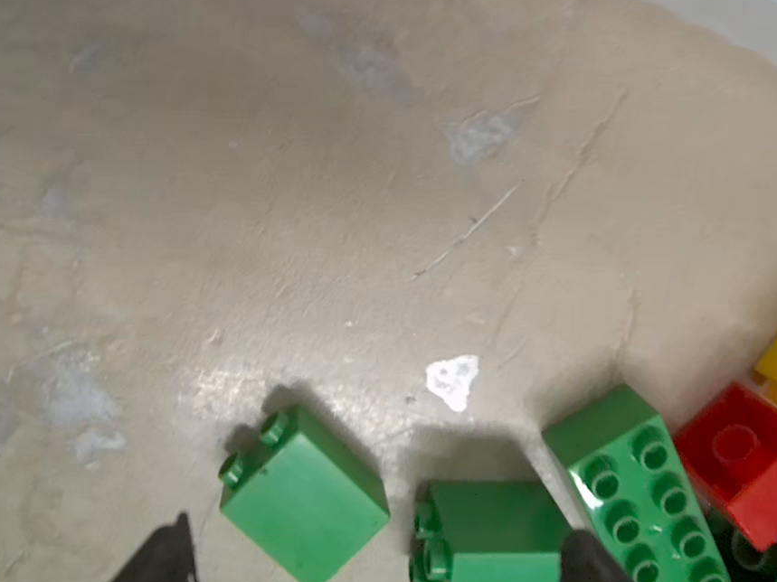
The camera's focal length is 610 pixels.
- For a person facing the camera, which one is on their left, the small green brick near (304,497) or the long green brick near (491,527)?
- the long green brick
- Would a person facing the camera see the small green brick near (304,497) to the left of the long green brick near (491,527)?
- no
